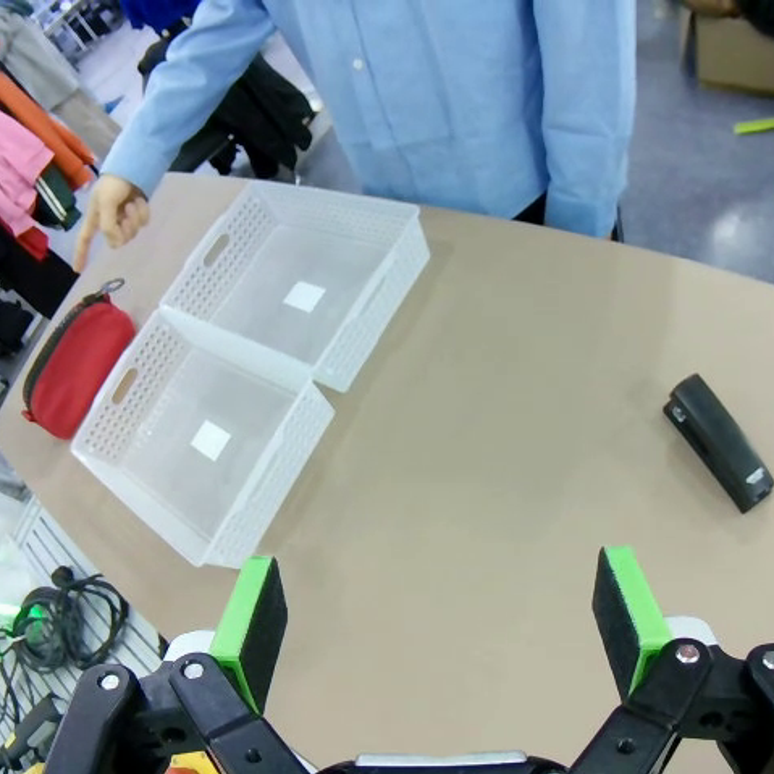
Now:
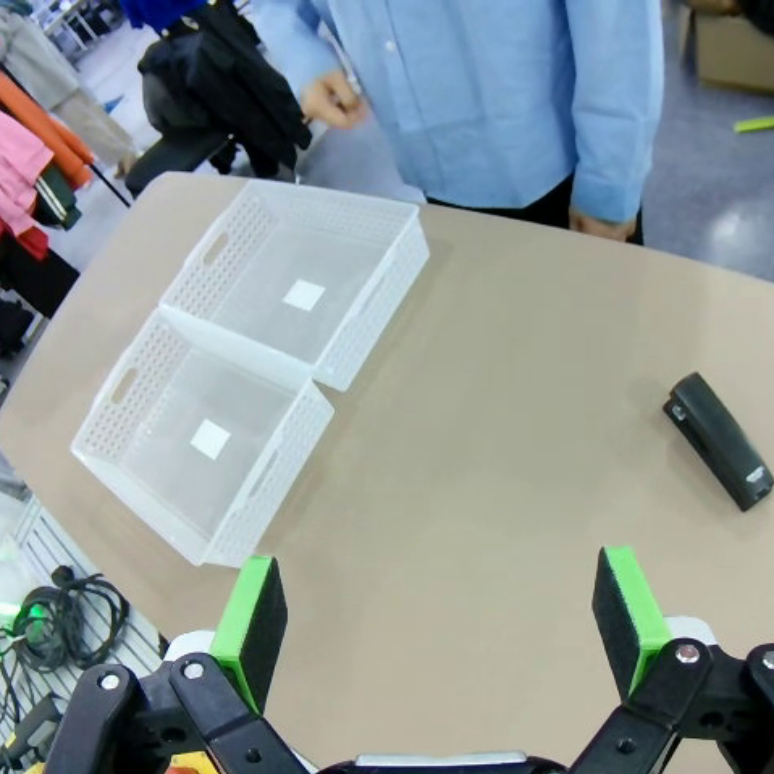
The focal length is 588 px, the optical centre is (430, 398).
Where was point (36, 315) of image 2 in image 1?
[35, 316]
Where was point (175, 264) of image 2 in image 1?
[175, 265]
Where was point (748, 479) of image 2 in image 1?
[748, 480]
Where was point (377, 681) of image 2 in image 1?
[377, 682]
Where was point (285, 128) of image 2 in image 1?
[285, 129]
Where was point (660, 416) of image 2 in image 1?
[659, 417]
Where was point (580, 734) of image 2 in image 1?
[581, 735]
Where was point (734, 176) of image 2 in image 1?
[734, 178]
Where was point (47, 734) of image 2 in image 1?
[47, 734]
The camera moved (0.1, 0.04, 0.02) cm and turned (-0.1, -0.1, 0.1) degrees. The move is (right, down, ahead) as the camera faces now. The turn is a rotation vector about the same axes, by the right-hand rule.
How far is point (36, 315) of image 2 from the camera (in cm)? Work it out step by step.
Same point in image 1: (35, 316)
Lens distortion: too large to triangulate
Depth ≈ 270.2 cm
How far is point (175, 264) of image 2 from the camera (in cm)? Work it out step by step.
Same point in image 1: (175, 265)
Lens distortion: too large to triangulate
Depth ≈ 84.1 cm
